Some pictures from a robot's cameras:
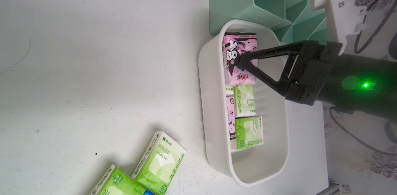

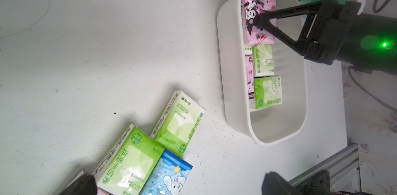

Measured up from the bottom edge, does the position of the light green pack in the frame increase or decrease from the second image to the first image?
decrease
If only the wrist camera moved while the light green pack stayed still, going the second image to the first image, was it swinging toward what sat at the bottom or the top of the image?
the top
